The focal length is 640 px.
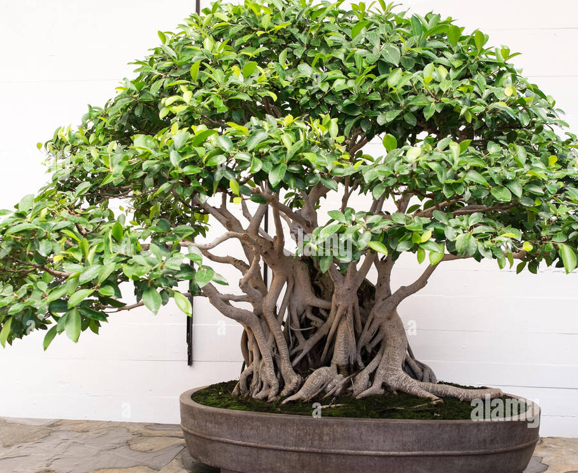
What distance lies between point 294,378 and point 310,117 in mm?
655

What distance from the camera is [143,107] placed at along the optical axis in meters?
1.54

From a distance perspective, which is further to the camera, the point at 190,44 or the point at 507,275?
the point at 507,275

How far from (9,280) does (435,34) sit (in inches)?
41.5

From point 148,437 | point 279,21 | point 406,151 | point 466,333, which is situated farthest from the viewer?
point 466,333

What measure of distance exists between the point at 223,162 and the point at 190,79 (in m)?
0.35

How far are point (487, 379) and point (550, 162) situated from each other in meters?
1.24

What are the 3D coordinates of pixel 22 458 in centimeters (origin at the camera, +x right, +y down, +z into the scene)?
(-72, 60, 174)

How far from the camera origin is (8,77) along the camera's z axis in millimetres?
2777

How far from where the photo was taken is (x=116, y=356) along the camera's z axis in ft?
8.64

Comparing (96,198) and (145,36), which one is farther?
(145,36)

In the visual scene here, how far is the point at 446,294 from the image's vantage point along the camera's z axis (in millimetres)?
2440

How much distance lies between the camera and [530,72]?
8.03 ft

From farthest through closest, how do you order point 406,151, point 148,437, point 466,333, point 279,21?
1. point 466,333
2. point 148,437
3. point 279,21
4. point 406,151

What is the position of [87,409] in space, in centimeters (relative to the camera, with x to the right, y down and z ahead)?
(-83, 71, 263)

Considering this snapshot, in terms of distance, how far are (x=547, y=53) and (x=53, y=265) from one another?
198 centimetres

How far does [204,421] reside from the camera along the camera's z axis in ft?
4.73

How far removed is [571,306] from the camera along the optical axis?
7.72 feet

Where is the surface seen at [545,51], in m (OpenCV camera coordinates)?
(0.98, -0.70, 2.44)

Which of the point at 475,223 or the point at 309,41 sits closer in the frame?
the point at 475,223

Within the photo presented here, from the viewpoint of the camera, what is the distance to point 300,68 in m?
1.37

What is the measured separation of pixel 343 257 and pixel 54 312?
517 mm

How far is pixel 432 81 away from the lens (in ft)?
4.39
